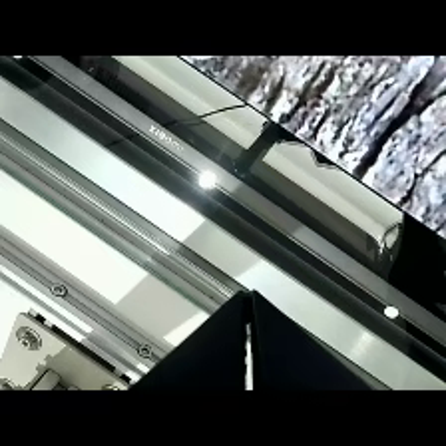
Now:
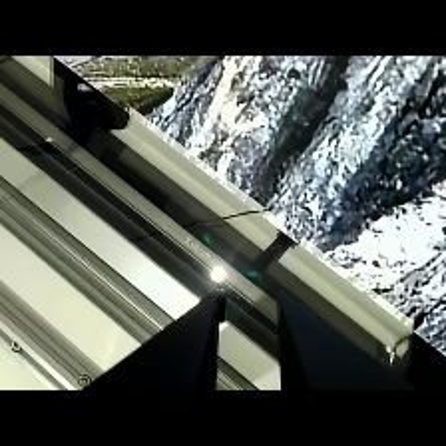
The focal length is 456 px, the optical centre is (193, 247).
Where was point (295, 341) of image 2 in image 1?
on the gripper
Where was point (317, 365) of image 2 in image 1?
on the gripper
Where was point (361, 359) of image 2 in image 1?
on the gripper
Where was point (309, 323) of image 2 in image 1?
on the gripper
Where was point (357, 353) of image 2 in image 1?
on the gripper
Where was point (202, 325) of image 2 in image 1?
on the gripper
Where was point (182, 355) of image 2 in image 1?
on the gripper
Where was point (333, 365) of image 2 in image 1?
on the gripper
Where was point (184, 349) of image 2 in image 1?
on the gripper
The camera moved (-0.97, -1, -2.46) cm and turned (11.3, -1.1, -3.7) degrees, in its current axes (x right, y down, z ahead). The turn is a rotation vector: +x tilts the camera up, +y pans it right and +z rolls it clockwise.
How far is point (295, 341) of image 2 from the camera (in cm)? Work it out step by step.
Match in image 1: it moves with the camera, so can't triangulate
Estimated depth: about 13.5 cm
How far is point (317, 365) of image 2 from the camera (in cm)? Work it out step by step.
Match in image 1: it moves with the camera, so can't triangulate
Estimated depth: about 11.5 cm
